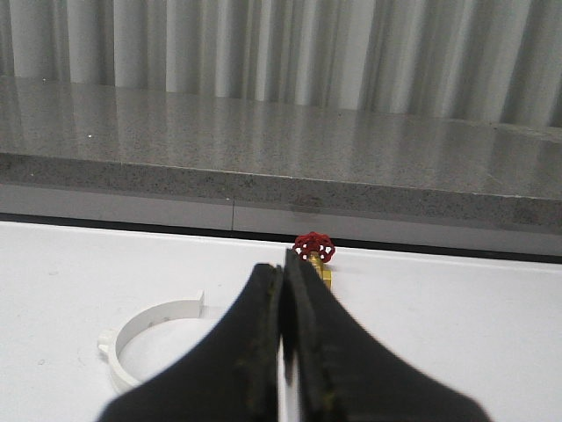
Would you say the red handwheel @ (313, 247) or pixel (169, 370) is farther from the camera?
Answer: red handwheel @ (313, 247)
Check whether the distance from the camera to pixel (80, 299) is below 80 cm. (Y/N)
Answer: Y
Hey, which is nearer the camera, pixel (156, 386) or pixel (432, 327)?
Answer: pixel (156, 386)
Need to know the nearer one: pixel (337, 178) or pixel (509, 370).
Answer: pixel (509, 370)
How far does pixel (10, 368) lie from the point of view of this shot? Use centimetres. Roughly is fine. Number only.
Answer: 35
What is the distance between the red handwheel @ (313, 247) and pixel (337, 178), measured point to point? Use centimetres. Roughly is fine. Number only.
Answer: 10
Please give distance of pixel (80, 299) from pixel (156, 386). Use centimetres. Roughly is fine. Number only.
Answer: 43
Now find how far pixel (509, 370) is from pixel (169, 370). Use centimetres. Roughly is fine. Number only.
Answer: 42
